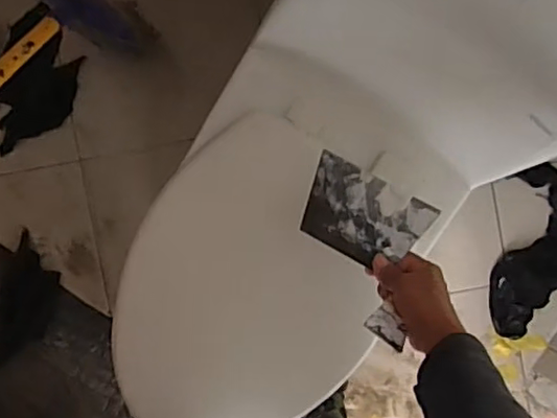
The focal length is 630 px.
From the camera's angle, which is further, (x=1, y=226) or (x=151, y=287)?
(x=1, y=226)

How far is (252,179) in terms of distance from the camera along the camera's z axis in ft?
2.828

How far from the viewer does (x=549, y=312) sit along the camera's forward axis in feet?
4.436

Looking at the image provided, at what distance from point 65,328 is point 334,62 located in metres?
0.845

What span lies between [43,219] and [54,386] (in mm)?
348

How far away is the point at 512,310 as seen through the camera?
1.316 metres

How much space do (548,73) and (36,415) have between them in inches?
46.25

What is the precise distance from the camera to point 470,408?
51.3 centimetres

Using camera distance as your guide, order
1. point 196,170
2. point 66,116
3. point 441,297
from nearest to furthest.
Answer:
point 441,297
point 196,170
point 66,116

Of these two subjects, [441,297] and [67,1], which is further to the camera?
[67,1]

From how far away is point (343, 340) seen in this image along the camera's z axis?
86.7 cm

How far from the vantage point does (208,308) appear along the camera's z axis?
34.75 inches

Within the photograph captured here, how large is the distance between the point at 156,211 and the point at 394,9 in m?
0.410

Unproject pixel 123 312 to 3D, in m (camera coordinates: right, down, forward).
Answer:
(-0.216, 0.145, 0.885)

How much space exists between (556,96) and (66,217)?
1.004 m

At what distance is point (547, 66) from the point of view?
0.632 meters

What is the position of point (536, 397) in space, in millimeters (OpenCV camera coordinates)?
(544, 398, 1345)

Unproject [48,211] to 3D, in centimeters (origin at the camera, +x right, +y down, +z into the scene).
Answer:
(-48.1, 0.5, 132.0)

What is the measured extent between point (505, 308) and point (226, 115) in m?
0.783

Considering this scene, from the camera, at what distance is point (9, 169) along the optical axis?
4.292ft

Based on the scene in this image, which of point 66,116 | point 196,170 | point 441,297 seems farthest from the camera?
point 66,116

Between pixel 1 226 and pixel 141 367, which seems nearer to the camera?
pixel 141 367

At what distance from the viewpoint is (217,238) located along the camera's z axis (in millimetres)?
874
